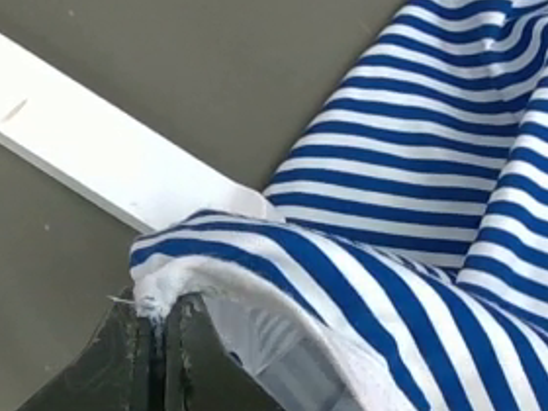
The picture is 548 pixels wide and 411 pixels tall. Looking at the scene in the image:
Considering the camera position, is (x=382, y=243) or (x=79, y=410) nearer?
(x=79, y=410)

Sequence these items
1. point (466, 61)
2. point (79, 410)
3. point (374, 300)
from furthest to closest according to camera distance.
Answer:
1. point (466, 61)
2. point (374, 300)
3. point (79, 410)

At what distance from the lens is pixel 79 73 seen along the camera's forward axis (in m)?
0.273

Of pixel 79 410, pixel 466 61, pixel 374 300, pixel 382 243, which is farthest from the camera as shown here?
pixel 466 61

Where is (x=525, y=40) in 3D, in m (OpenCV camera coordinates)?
(0.090, -0.060, 0.294)

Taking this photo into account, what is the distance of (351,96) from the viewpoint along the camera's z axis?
0.291 metres

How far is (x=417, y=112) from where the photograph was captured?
11.53 inches

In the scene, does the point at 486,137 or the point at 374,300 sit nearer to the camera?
the point at 374,300

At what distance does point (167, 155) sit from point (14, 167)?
2.20 inches

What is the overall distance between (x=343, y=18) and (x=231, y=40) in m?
0.045

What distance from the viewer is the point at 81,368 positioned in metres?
0.099

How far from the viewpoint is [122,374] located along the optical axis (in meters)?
0.096

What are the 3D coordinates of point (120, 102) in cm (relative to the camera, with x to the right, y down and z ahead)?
(-5.6, -3.8, 27.6)

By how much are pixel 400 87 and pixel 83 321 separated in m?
0.145

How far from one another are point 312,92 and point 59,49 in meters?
0.096

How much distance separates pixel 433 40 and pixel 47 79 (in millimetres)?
146

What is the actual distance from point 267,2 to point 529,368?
0.160 m

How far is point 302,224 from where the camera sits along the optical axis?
273mm

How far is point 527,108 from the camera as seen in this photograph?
0.272m

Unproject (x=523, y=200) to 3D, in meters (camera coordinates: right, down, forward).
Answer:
(0.079, -0.002, 0.259)

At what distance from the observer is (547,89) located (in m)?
0.274

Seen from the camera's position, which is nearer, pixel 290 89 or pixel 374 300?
pixel 374 300

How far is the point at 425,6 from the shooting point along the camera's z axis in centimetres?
30.8
